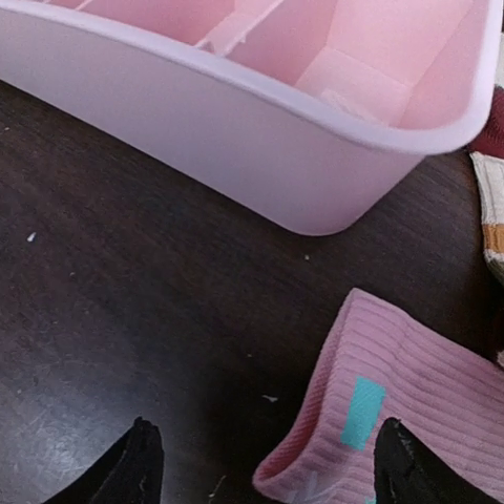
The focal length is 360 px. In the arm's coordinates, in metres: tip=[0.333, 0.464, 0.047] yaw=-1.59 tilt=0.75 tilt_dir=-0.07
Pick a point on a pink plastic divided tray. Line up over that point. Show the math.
Pink plastic divided tray: at (299, 107)
Where the gripper would land: (263, 425)
Gap right in the image ≈ 0.006 m
Gap up in the image ≈ 0.066 m
Image right, in the arm's axes = (cos(yaw), sin(yaw)) = (cos(-1.59), sin(-1.59)) = (-0.019, -1.000)
Image up, in the arm's axes = (-sin(yaw), cos(yaw)) = (1.000, -0.019)
Move = gap right · image right + gap up · image up = 0.006 · (-0.019, -1.000) + 0.066 · (1.000, -0.019) = (0.066, -0.007) m
Goal = tip + move = (0.333, 0.464) + (0.066, -0.007) = (0.399, 0.457) m
Length of the move = √(0.066² + (-0.007)²) = 0.066 m
Already lined up (within 0.02 m)? 0.066 ≥ 0.02, so no
